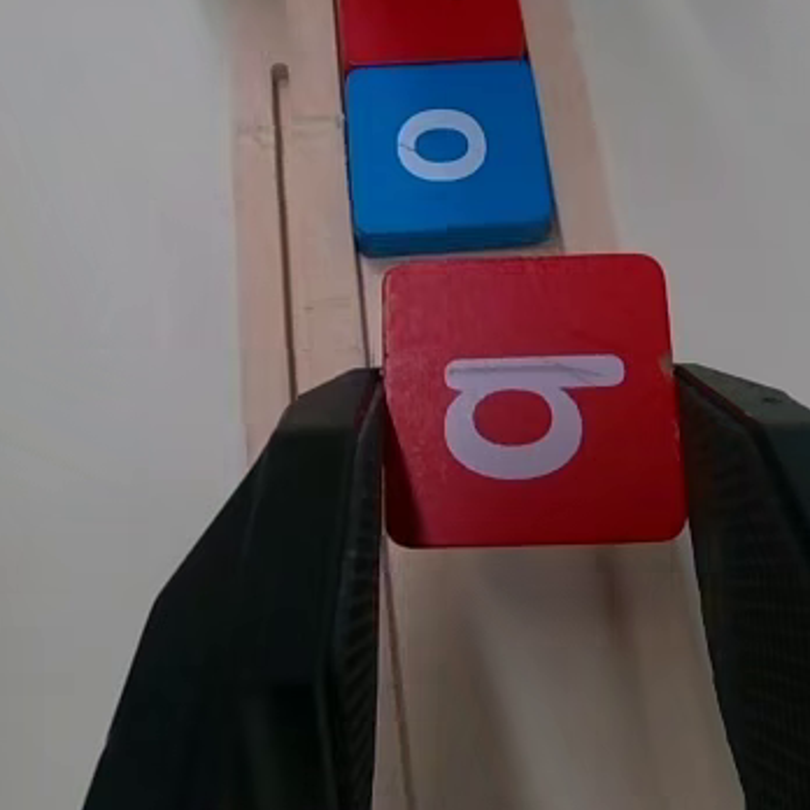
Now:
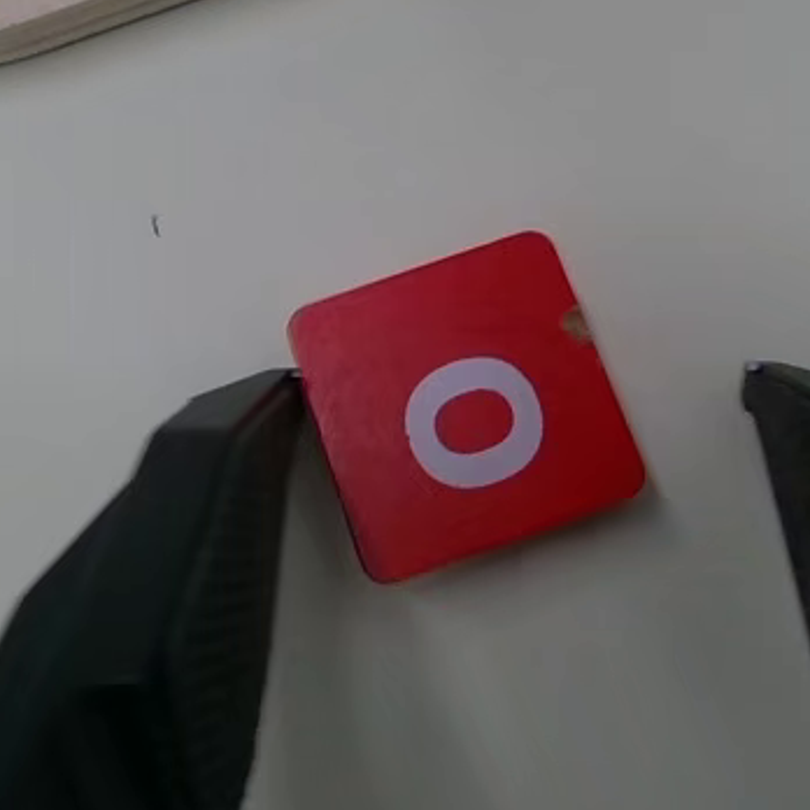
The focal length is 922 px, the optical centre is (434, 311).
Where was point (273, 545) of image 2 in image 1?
on the gripper
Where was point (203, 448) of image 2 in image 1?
on the gripper
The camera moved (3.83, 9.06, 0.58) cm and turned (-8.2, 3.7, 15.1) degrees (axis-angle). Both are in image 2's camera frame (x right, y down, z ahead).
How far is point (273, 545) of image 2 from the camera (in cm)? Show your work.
In image 1: it moves with the camera, so can't triangulate
Estimated depth ≈ 8.3 cm
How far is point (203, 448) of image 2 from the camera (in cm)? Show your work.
In image 1: it moves with the camera, so can't triangulate
Estimated depth ≈ 7.5 cm
